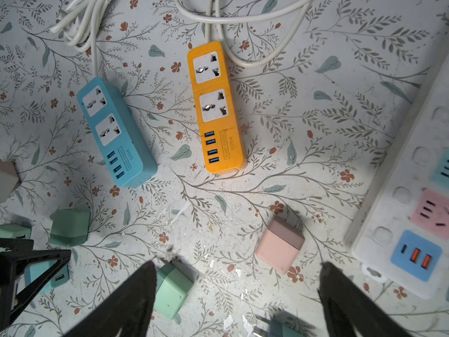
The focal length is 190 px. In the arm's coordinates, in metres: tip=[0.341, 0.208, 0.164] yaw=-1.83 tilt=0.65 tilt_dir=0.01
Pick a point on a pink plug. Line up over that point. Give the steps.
Pink plug: at (279, 248)
Spot straight below the gripper: (260, 225)
Gap right in the picture ≈ 0.022 m
Gap up in the picture ≈ -0.019 m
Picture right, in the arm's axes = (cos(yaw), sin(yaw)) = (cos(-1.83), sin(-1.83)) = (-0.256, -0.967)
Picture up, in the arm's axes = (-sin(yaw), cos(yaw)) = (0.967, -0.256)
Move = gap right × picture right + gap up × picture up = 0.022 × (-0.256, -0.967) + (-0.019) × (0.967, -0.256) = (-0.024, -0.016) m
New position = tip + move = (0.341, 0.208) + (-0.024, -0.016) = (0.317, 0.192) m
Distance to move = √((-0.024)² + (-0.016)²) = 0.029 m
Already lined up (within 0.02 m)? 0.029 ≥ 0.02, so no
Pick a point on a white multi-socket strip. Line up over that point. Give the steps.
White multi-socket strip: at (445, 175)
Spot straight below the gripper: (260, 225)
Gap right in the picture ≈ 0.181 m
Gap up in the picture ≈ 0.051 m
Picture right, in the arm's axes = (cos(yaw), sin(yaw)) = (cos(-1.83), sin(-1.83)) = (-0.256, -0.967)
Picture up, in the arm's axes = (-sin(yaw), cos(yaw)) = (0.967, -0.256)
Move = gap right × picture right + gap up × picture up = 0.181 × (-0.256, -0.967) + 0.051 × (0.967, -0.256) = (0.003, -0.188) m
New position = tip + move = (0.341, 0.208) + (0.003, -0.188) = (0.344, 0.020) m
Distance to move = √(0.003² + (-0.188)²) = 0.188 m
Already lined up (within 0.02 m)? 0.188 ≥ 0.02, so no
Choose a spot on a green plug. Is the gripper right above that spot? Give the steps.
Green plug: at (172, 294)
Spot straight below the gripper: (260, 225)
Gap right in the picture ≈ -0.106 m
Gap up in the picture ≈ -0.075 m
Picture right, in the arm's axes = (cos(yaw), sin(yaw)) = (cos(-1.83), sin(-1.83)) = (-0.256, -0.967)
Picture up, in the arm's axes = (-sin(yaw), cos(yaw)) = (0.967, -0.256)
Move = gap right × picture right + gap up × picture up = -0.106 × (-0.256, -0.967) + (-0.075) × (0.967, -0.256) = (-0.045, 0.122) m
New position = tip + move = (0.341, 0.208) + (-0.045, 0.122) = (0.296, 0.330) m
Distance to move = √((-0.045)² + 0.122²) = 0.130 m
Lined up (within 0.02 m)? 0.130 ≥ 0.02, so no
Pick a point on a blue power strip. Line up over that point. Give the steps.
Blue power strip: at (115, 131)
Spot straight below the gripper: (260, 225)
Gap right in the picture ≈ -0.197 m
Gap up in the picture ≈ 0.120 m
Picture right, in the arm's axes = (cos(yaw), sin(yaw)) = (cos(-1.83), sin(-1.83)) = (-0.256, -0.967)
Picture up, in the arm's axes = (-sin(yaw), cos(yaw)) = (0.967, -0.256)
Move = gap right × picture right + gap up × picture up = -0.197 × (-0.256, -0.967) + 0.120 × (0.967, -0.256) = (0.166, 0.160) m
New position = tip + move = (0.341, 0.208) + (0.166, 0.160) = (0.507, 0.368) m
Distance to move = √(0.166² + 0.160²) = 0.231 m
Already lined up (within 0.02 m)? 0.231 ≥ 0.02, so no
